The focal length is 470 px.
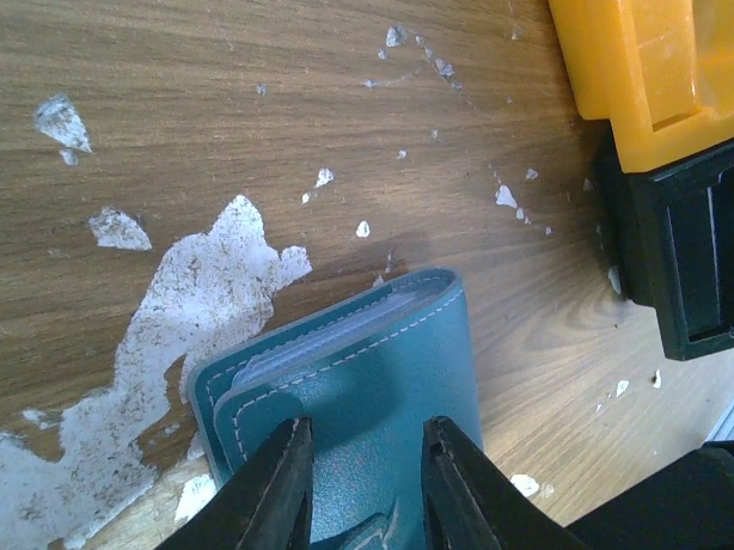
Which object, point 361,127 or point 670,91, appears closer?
point 361,127

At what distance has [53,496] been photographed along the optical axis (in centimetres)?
8.1

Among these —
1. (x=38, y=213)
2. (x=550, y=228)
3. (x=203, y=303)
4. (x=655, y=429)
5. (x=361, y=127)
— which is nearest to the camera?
(x=38, y=213)

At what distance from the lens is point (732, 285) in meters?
0.22

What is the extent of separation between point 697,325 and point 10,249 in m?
0.27

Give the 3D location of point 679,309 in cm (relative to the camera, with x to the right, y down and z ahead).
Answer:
(14.4, 1.6, 21.5)

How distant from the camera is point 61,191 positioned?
0.253 ft

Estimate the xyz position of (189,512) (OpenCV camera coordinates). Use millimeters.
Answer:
(-38, 51, 99)

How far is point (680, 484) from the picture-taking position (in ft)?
0.33

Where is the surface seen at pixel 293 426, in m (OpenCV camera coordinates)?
(-0.014, 0.028, 0.088)

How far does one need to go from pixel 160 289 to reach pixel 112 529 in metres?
0.05

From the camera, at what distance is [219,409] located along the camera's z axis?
3.41 inches

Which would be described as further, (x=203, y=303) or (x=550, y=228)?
(x=550, y=228)

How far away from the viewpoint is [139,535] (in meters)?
0.09

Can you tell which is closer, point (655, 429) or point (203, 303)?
point (203, 303)

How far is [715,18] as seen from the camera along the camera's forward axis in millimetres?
192

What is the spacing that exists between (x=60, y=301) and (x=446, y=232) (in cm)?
10.4

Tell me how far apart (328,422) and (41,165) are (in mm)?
69

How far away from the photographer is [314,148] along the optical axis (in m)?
0.11

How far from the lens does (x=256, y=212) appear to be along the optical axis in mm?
102

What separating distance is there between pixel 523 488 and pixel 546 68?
172 millimetres

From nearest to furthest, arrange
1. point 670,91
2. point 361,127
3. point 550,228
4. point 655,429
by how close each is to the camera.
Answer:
point 361,127 → point 670,91 → point 550,228 → point 655,429
